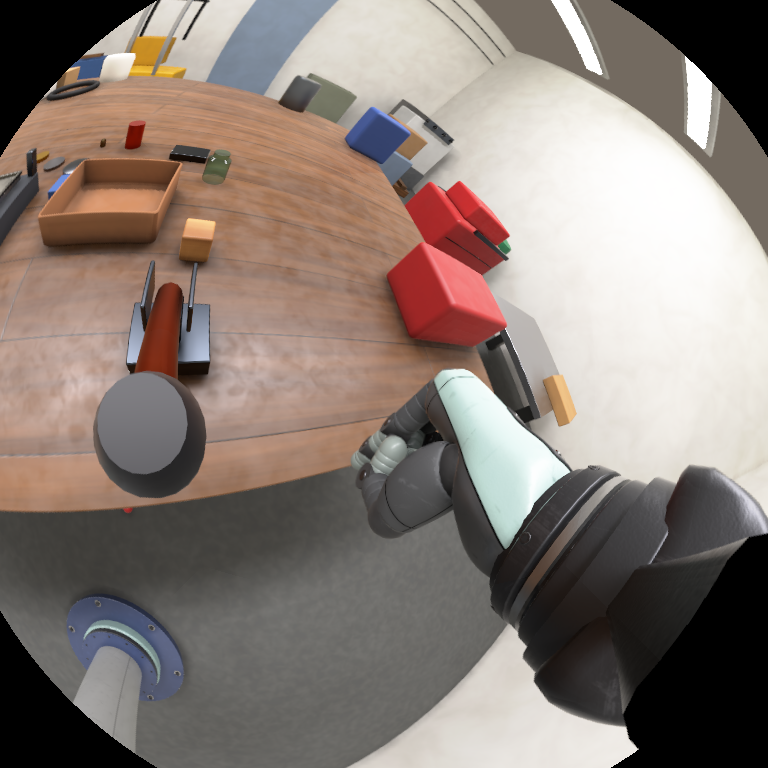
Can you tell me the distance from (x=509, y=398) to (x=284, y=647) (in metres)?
2.941

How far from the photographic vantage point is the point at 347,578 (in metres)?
0.986

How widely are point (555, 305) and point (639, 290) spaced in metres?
1.086

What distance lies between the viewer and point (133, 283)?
0.229m

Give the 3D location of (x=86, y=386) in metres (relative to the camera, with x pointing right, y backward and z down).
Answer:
(-0.325, -0.163, 0.003)

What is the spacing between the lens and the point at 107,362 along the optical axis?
0.188 meters

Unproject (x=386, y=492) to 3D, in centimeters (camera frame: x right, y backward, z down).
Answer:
(0.1, -10.7, 4.6)

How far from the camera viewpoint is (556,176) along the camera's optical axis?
2.256m

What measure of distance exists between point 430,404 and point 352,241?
576 millimetres

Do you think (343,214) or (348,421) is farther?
(343,214)

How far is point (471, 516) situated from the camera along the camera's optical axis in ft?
0.235

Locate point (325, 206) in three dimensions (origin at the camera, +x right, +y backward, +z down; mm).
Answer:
(-149, -570, -452)

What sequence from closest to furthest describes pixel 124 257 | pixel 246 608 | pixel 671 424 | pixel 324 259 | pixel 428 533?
pixel 124 257 < pixel 324 259 < pixel 246 608 < pixel 428 533 < pixel 671 424

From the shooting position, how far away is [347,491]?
1.186m

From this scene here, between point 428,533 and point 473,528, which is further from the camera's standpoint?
point 428,533

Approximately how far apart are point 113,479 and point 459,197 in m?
2.335

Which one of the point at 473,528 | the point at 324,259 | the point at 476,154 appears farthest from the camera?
the point at 476,154

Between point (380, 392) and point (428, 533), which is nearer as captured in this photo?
point (380, 392)

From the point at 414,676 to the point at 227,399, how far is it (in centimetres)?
177.7

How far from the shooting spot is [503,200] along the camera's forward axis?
114.13 inches

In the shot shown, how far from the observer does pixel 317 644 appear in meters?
0.743

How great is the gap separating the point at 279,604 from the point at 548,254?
154.26 inches

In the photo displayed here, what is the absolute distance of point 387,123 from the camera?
818 millimetres
